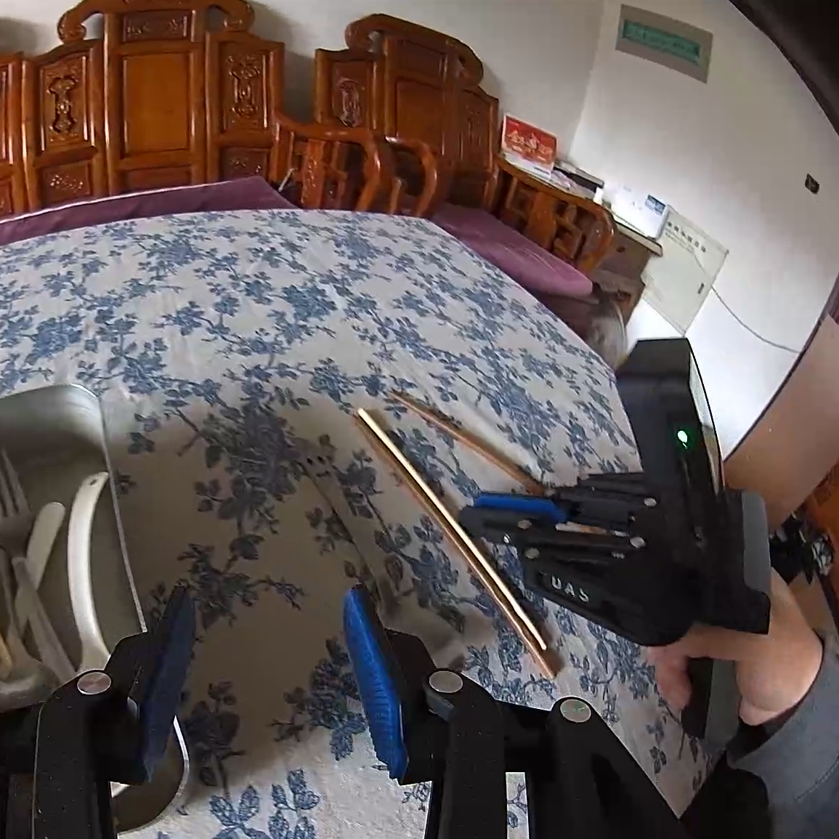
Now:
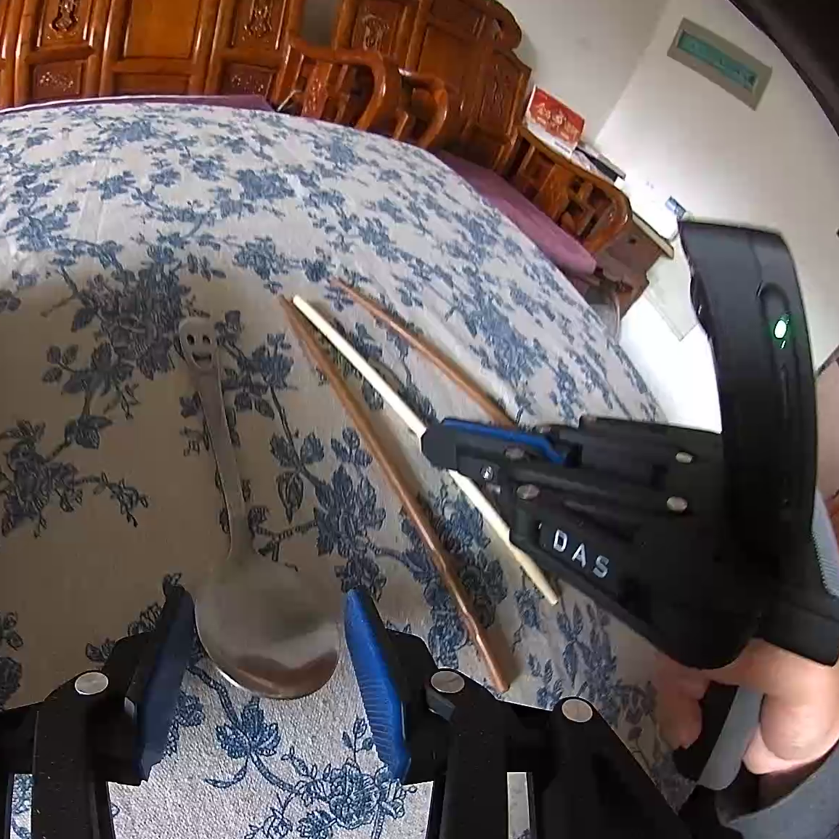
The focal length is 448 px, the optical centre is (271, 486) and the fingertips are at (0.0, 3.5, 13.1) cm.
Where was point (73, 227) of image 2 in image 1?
[169, 367]
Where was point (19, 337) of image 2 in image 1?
[164, 475]
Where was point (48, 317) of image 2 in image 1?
[183, 456]
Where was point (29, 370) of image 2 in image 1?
[184, 503]
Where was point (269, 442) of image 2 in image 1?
[374, 536]
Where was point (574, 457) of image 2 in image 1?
[574, 511]
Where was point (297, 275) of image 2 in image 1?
[360, 392]
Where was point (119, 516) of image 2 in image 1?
[286, 604]
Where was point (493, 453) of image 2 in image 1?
[510, 524]
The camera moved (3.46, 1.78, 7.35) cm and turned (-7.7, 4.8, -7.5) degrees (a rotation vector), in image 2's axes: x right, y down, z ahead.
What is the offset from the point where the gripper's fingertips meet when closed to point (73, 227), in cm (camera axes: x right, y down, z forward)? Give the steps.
Match in image 1: (169, 367)
Lens distortion: too large to triangulate
Depth ~ 21.7 cm
Right of the camera ~ -11.9 cm
Down from the camera ~ -15.6 cm
From the fingertips = (right, down, depth) - fingertips = (-11.9, -15.6, 21.7) - (0.0, 3.5, 13.1) = (-11.9, -19.1, 8.6) cm
Between the fingers? no
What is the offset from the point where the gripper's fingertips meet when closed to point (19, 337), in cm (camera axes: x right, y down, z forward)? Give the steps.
Match in image 1: (164, 475)
Lens distortion: too large to triangulate
Depth ~ 16.9 cm
Right of the camera ~ -11.3 cm
Down from the camera ~ -6.7 cm
From the fingertips = (right, down, depth) - fingertips = (-11.3, -6.7, 16.9) - (0.0, 3.5, 13.1) = (-11.3, -10.2, 3.8) cm
Between the fingers? no
